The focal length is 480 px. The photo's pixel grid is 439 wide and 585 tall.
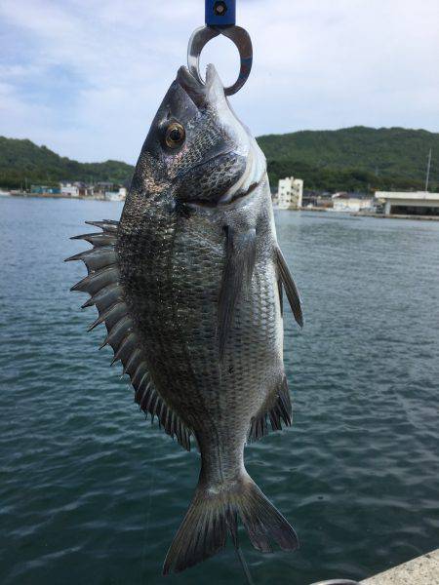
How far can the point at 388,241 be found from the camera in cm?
5312

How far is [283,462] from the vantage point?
798cm

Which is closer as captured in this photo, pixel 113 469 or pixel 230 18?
pixel 230 18

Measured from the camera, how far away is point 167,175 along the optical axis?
237cm

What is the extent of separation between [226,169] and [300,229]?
65896 mm

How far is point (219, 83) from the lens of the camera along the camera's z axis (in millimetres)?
2393

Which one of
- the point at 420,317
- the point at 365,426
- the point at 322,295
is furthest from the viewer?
the point at 322,295

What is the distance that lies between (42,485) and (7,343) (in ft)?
24.4

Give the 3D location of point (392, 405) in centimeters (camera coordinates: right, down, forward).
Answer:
(376, 245, 1047)

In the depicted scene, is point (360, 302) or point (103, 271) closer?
point (103, 271)

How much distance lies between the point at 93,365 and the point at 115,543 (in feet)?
21.9

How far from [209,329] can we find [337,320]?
16.1m

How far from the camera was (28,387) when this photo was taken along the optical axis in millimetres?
10781

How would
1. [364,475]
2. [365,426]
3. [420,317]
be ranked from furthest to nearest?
[420,317] > [365,426] > [364,475]

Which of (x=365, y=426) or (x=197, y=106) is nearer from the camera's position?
(x=197, y=106)

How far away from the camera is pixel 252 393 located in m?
2.62

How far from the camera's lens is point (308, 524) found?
253 inches

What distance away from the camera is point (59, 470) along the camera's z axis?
24.9 ft

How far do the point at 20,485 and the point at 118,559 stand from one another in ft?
7.41

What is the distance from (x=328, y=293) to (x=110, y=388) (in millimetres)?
14325

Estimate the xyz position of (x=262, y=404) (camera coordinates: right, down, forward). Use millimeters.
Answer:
(242, 622, 2684)

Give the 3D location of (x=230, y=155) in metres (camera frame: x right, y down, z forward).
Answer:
(0.05, -0.67, 2.35)

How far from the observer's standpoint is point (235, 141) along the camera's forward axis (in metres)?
2.38
